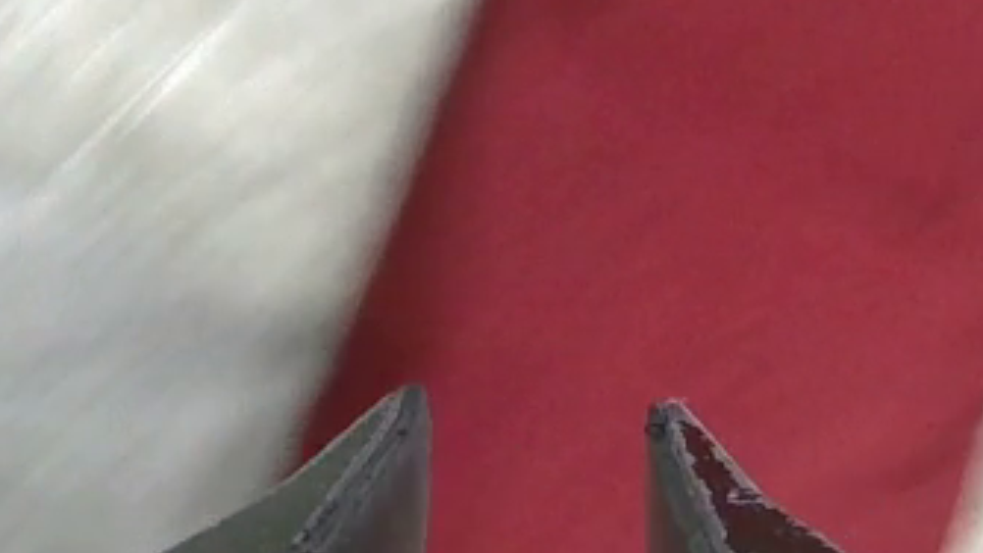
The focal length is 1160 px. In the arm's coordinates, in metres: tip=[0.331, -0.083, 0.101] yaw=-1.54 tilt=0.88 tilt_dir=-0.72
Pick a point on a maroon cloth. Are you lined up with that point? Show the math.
Maroon cloth: pixel (831, 1)
Spot straight below the gripper: (245, 275)
Error right in the picture: about 0.151 m
Error up in the picture: about 0.047 m
Picture right, in the arm's axes = (cos(yaw), sin(yaw)) = (cos(-1.54), sin(-1.54)) = (0.031, -1.000)
Picture up, in the arm's axes = (-sin(yaw), cos(yaw)) = (1.000, 0.031)
Move = error right * picture right + error up * picture up = 0.151 * (0.031, -1.000) + 0.047 * (1.000, 0.031) = (0.052, -0.150) m
Goal = tip + move = (0.331, -0.083) + (0.052, -0.150) = (0.383, -0.233) m
Length of the move = sqrt(0.052^2 + (-0.150)^2) = 0.159 m
Lined up (within 0.02 m)? 0.159 >= 0.02, so no
